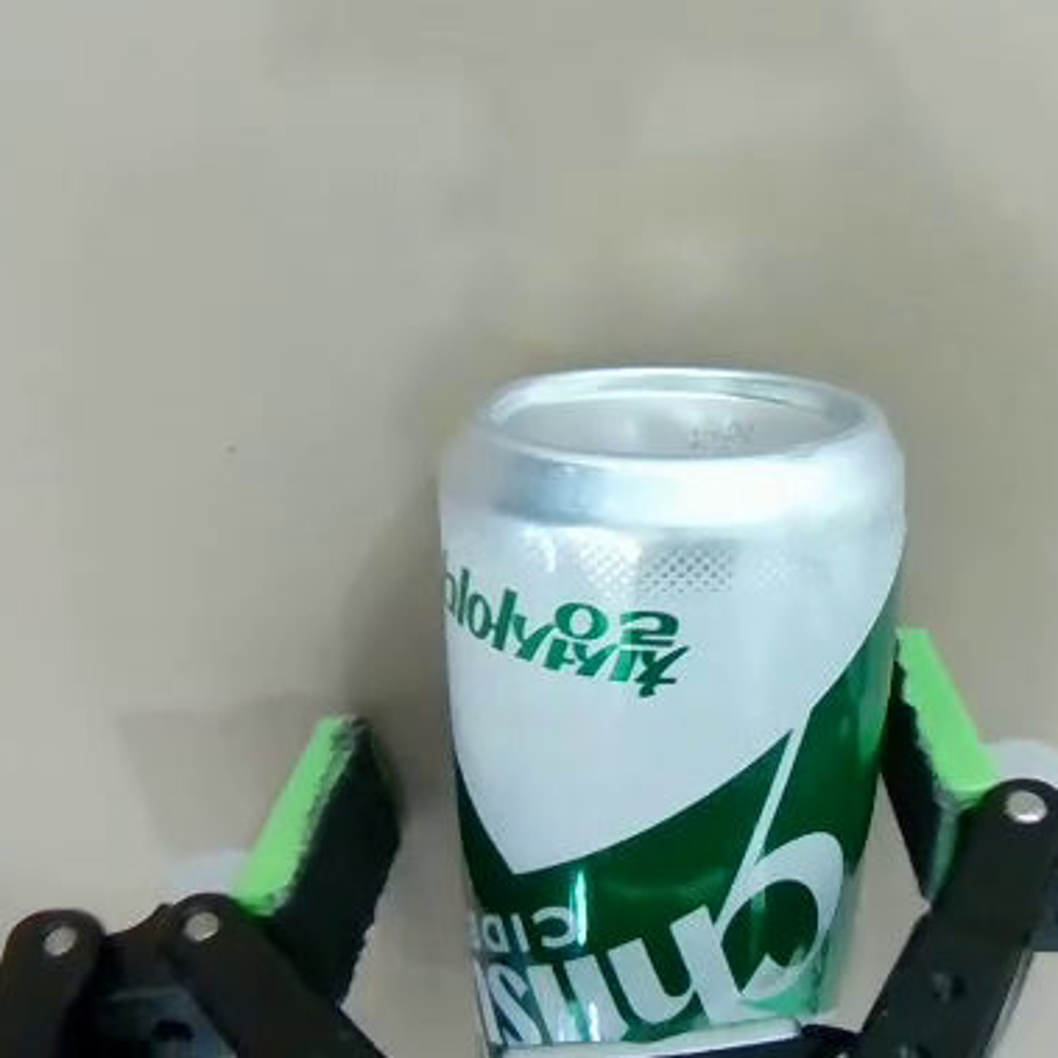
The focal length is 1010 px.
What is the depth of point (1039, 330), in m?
0.136
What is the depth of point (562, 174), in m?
0.129
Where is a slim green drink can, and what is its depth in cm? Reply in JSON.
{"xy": [674, 545], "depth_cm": 8.9}
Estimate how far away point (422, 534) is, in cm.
13.9
